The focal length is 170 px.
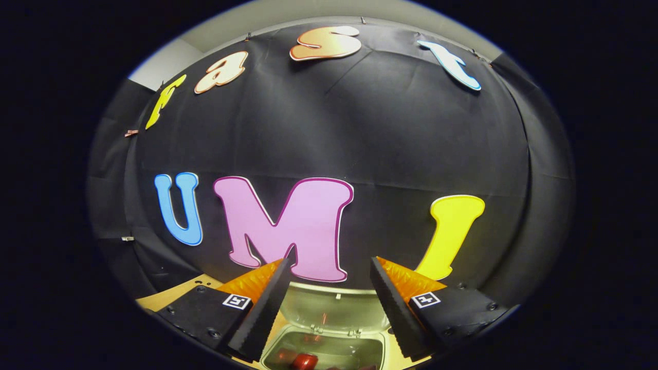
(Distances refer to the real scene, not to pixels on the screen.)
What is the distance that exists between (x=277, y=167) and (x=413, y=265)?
40.0cm

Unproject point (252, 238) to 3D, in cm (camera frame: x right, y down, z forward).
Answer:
(-19.1, 13.6, 36.3)

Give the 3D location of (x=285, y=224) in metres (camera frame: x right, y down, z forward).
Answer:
(-0.094, 0.085, 0.340)

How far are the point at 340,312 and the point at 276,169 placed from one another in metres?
0.313

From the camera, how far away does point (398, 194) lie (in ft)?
0.973

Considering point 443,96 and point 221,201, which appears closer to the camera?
point 443,96

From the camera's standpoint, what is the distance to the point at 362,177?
0.994ft

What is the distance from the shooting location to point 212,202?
366 mm

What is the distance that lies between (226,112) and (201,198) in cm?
28.0

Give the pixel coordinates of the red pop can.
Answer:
[304, 362]

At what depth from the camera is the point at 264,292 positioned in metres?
0.078

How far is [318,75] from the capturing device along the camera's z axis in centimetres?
28.8

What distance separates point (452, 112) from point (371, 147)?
0.742 ft

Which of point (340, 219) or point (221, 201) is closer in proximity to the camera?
point (340, 219)

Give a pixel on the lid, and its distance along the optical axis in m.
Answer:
(333, 308), 0.166 m

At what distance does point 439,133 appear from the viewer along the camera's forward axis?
264 mm

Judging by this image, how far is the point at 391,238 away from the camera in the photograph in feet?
1.026

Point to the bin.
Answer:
[329, 349]

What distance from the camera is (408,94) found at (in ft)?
0.863
